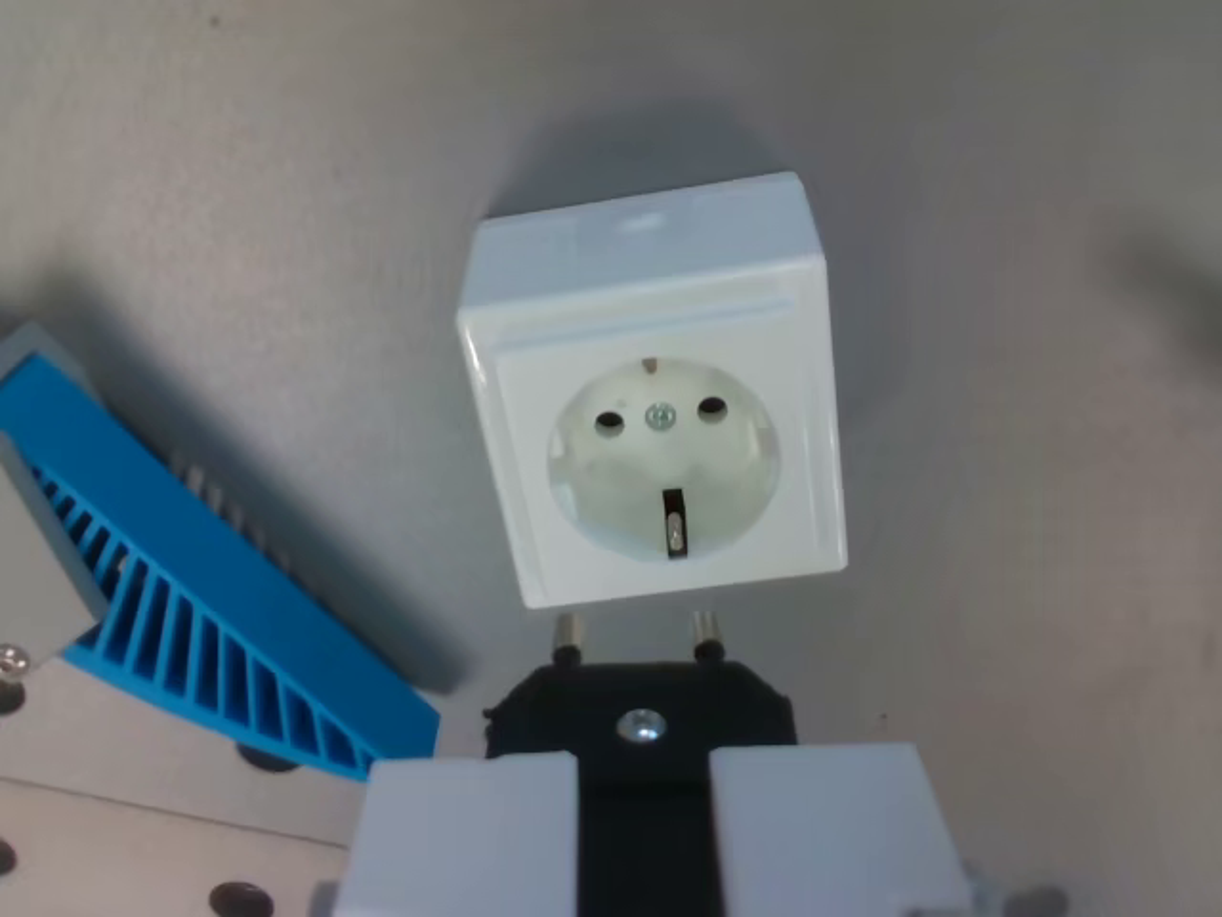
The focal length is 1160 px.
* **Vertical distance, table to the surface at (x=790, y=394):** 5 cm
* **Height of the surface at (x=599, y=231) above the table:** 2 cm
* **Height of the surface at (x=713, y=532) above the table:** 5 cm
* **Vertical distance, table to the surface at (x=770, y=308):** 5 cm
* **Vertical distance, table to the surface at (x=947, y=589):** 0 cm
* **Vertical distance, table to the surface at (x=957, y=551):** 0 cm
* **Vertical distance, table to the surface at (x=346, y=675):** 2 cm
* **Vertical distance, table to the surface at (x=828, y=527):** 5 cm
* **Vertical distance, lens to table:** 22 cm
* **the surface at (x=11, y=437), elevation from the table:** 3 cm
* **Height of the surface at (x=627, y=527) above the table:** 4 cm
